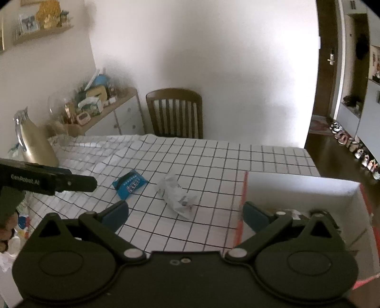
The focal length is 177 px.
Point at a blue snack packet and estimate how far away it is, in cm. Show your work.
Location: (129, 184)
Edge pixels: (116, 192), (141, 174)
Size in pixels = √((141 - 116)² + (192 - 174)²) = 31 px
True size ≈ 8.6 cm
Depth = focal length × true size / size in pixels = 177 × 8.6 / 31 = 49.1 cm
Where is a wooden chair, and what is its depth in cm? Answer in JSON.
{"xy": [176, 112], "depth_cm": 127.0}
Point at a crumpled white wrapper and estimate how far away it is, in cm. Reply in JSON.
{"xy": [177, 196], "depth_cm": 41.1}
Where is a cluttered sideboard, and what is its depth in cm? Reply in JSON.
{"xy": [104, 111], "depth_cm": 102.1}
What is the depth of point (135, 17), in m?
0.891
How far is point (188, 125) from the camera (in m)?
1.264
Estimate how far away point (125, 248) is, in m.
0.059
